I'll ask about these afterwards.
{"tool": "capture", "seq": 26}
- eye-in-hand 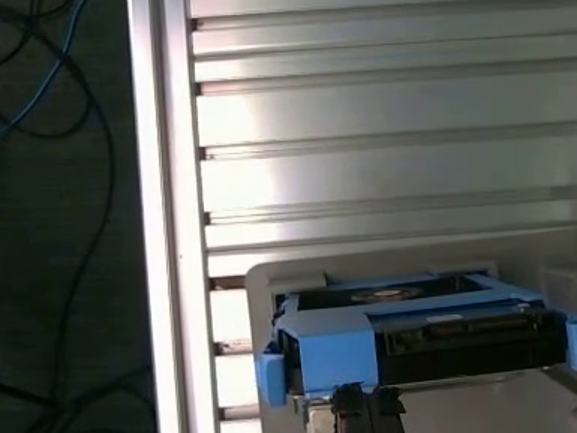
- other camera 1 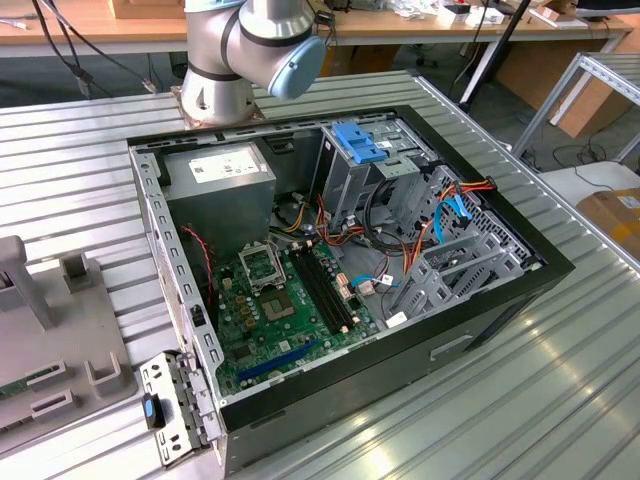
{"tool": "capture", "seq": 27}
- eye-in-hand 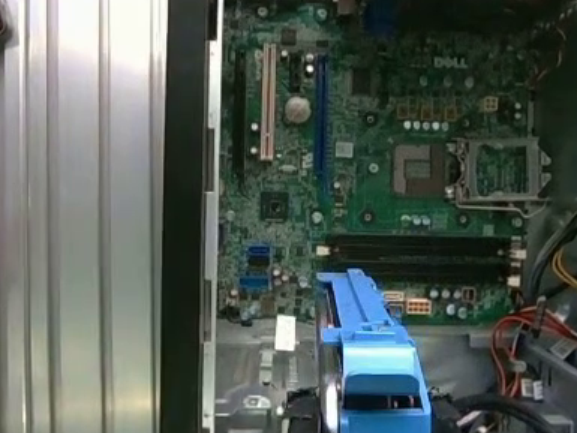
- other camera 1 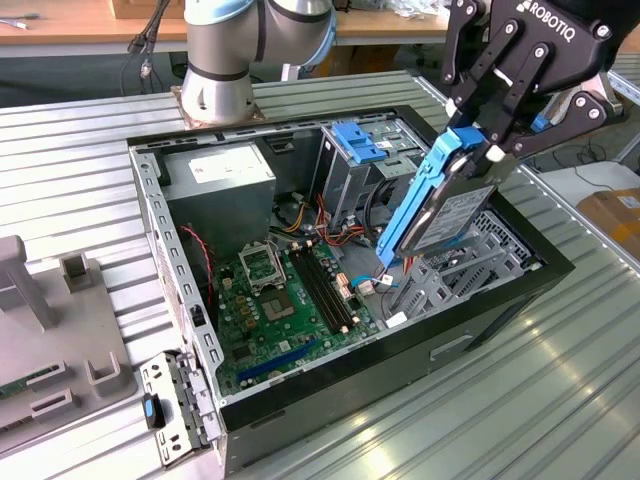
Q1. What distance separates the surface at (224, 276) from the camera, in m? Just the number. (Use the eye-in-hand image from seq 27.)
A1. 0.455

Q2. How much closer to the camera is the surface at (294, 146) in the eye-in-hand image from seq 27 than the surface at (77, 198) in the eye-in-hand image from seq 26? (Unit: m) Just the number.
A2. 0.750

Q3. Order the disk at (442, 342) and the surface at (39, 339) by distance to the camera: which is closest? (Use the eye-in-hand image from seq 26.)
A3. disk at (442, 342)

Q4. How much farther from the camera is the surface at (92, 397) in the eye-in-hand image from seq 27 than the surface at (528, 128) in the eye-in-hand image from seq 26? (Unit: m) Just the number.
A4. 0.121

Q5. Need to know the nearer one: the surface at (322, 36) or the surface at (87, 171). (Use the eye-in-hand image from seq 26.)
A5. surface at (322, 36)

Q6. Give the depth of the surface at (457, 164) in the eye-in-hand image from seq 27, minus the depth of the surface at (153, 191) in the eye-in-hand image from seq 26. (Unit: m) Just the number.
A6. 0.088

